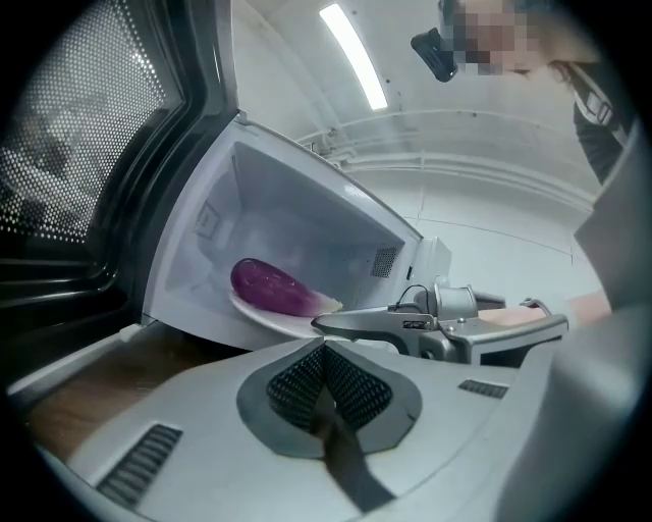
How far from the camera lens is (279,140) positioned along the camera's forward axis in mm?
145

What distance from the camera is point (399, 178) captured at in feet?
7.489

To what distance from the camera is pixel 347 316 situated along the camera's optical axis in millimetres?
137

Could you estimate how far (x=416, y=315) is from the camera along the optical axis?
0.116 meters

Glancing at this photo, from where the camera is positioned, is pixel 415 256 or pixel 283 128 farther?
pixel 283 128

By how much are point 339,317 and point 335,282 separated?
22.7cm

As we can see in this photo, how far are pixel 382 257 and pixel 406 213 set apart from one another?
219.4cm

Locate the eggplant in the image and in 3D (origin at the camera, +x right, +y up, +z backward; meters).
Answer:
[273, 286], at (-0.053, -0.026, -0.147)

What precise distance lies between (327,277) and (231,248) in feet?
0.847

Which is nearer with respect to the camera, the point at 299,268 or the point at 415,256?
the point at 415,256

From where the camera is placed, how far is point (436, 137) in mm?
1592

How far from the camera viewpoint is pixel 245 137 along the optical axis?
0.129 metres

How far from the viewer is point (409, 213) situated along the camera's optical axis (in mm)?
2039

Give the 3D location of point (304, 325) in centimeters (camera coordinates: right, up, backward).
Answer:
(-2.2, -6.4, -14.4)

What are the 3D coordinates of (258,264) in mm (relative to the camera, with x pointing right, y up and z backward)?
(-70, -4, -149)

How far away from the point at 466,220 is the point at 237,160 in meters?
2.473

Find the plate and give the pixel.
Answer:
(276, 318)

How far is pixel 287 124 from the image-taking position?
2.417 m

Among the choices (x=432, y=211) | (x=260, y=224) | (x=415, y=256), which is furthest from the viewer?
(x=432, y=211)
